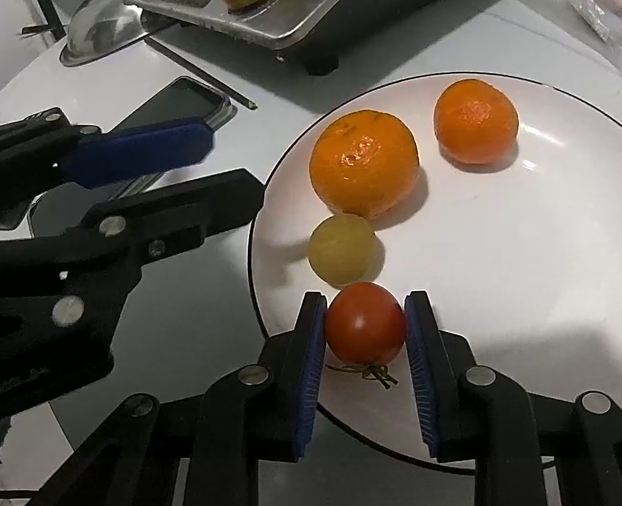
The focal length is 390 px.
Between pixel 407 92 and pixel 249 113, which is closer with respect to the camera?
pixel 407 92

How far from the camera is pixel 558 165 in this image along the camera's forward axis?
150 mm

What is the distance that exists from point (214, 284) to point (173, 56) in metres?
0.260

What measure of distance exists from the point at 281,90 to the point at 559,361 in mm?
227

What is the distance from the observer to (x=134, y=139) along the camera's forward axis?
0.125 metres

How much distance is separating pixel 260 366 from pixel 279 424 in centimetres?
1.7

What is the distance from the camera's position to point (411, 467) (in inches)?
4.54

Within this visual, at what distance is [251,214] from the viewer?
116 millimetres

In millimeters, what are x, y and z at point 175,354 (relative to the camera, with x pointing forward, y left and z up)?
(158, 60, -45)

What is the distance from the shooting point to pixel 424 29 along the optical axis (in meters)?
0.254

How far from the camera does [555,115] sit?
5.91 inches

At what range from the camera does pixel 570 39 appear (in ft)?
0.715

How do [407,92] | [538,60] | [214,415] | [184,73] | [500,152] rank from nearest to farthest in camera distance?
[214,415], [500,152], [407,92], [538,60], [184,73]

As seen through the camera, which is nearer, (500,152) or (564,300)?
(564,300)

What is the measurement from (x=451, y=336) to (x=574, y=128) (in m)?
0.128

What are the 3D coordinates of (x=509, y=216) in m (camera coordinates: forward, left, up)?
(0.148, -0.084, 0.014)

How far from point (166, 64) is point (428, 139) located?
26.5cm

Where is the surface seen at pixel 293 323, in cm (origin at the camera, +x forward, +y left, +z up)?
(13.0, 0.6, -2.4)

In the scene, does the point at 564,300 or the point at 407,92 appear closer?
the point at 564,300

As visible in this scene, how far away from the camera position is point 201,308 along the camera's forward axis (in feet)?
0.553

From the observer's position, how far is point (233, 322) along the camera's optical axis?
0.161 m

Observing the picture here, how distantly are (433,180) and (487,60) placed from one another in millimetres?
129

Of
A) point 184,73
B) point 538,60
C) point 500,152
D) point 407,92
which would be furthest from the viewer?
point 184,73
